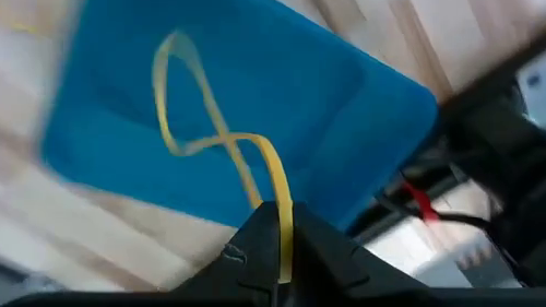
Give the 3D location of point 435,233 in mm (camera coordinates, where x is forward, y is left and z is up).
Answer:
(346, -154, -76)

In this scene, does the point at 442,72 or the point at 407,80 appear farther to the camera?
the point at 442,72

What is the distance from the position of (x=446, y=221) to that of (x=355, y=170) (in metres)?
0.118

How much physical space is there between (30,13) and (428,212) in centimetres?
31.5

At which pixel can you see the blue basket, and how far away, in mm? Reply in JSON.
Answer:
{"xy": [344, 84], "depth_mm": 243}

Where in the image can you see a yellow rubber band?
(192, 106)

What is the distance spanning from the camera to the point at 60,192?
0.263 m

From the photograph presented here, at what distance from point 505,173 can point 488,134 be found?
1.07 inches

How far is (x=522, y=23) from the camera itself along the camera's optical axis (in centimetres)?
25.3

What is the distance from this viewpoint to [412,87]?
19.9 centimetres

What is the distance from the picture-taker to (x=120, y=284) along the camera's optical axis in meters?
0.329

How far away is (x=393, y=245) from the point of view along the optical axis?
34.8 cm

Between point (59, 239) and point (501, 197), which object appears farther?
point (59, 239)

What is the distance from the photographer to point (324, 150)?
0.895 feet

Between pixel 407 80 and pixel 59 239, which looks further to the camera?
pixel 59 239

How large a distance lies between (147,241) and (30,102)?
0.481ft

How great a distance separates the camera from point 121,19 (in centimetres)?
20.2

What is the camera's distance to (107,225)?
0.288m

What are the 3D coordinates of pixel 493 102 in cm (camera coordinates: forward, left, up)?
(25.5, -15.3, 3.6)
